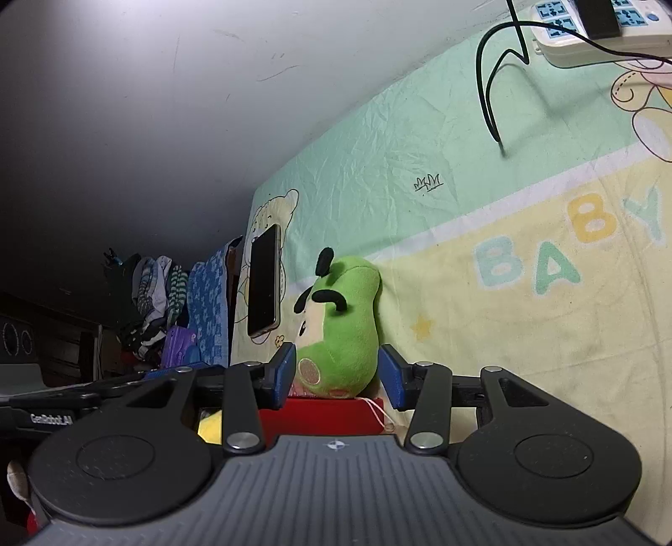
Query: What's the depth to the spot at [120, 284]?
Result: 67.6 cm
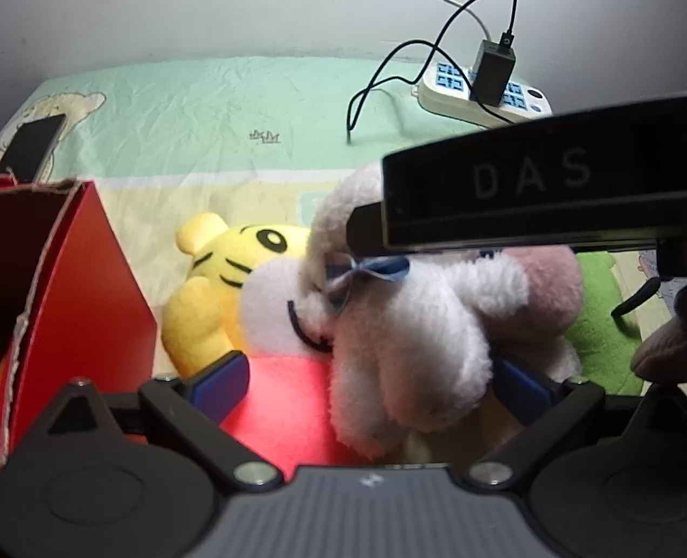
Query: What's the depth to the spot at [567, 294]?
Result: 13.3 cm
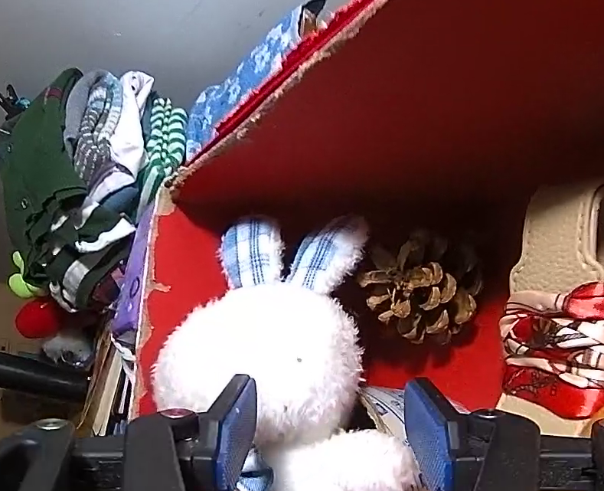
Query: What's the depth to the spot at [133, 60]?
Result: 76.6 cm
